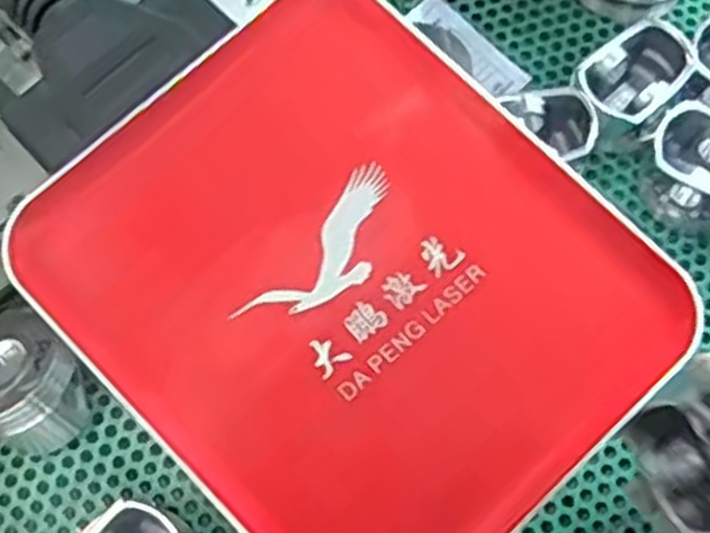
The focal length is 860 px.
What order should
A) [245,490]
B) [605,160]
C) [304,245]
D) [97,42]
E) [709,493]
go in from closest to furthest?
[245,490], [304,245], [97,42], [709,493], [605,160]

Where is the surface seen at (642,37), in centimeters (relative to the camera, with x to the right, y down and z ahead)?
(19.4, -15.2, 60.1)

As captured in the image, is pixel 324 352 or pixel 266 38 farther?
pixel 266 38

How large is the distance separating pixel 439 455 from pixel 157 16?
0.403 ft

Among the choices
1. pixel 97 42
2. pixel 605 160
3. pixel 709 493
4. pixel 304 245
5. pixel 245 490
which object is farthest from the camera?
pixel 605 160

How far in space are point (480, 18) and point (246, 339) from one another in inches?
20.69

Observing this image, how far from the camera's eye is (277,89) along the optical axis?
0.637 feet

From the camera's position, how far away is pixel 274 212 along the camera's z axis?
18.5cm

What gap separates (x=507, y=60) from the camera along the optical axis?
0.634 meters

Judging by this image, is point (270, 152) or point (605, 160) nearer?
point (270, 152)

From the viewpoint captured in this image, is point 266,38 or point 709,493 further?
point 709,493

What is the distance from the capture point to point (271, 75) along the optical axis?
0.195m

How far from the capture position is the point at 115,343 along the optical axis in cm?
17.1

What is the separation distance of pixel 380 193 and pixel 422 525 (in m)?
0.070

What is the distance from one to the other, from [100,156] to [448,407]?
9.2 cm

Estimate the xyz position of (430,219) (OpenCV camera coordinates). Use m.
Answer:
(0.016, -0.009, 0.183)

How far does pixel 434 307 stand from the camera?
0.176m

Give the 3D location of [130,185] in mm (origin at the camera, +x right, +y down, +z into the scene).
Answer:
(-48, -17, 187)

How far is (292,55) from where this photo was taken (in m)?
0.196

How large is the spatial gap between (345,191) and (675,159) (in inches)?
18.41

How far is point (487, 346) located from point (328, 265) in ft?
0.122

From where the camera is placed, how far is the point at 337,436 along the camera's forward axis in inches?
6.56

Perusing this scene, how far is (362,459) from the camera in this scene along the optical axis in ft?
0.542
